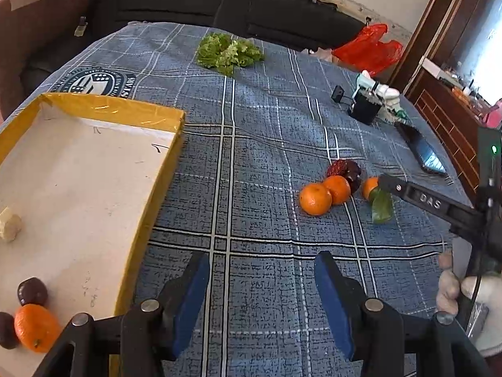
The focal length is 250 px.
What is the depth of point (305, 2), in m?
1.196
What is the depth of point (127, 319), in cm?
6.9
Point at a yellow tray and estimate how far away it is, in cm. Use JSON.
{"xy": [84, 168], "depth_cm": 22.1}
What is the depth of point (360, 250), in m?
0.258
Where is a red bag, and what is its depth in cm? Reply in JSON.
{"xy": [365, 52], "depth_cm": 101.9}
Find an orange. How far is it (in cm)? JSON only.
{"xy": [316, 199], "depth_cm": 25.7}
